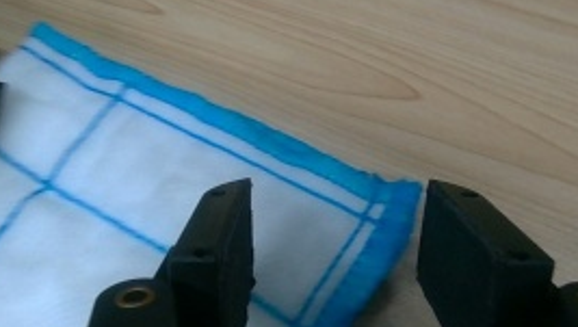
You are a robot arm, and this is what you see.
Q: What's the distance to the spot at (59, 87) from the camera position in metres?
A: 0.154
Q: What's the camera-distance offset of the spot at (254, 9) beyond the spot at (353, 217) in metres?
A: 0.048
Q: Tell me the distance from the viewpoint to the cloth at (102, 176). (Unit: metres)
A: 0.138
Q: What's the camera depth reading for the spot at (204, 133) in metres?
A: 0.143
